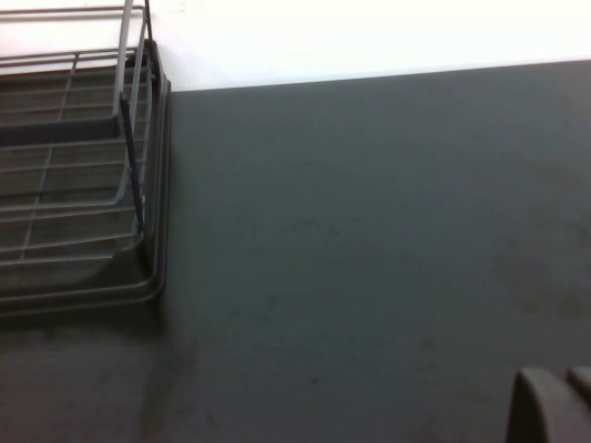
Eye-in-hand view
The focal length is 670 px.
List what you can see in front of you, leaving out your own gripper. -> A black wire rack, a dark tabletop
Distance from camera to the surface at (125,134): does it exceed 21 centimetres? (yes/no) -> yes
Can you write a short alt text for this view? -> A black wire rack stands at the left of a mostly bare, dark surface with a bright white background behind it.
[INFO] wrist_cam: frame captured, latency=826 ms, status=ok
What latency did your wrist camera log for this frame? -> 826 ms
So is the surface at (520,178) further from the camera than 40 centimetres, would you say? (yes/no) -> yes
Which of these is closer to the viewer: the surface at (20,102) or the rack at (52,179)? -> the rack at (52,179)
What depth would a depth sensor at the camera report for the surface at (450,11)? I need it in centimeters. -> ~63.8 centimetres
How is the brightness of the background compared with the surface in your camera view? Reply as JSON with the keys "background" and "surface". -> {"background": "bright", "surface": "dark"}
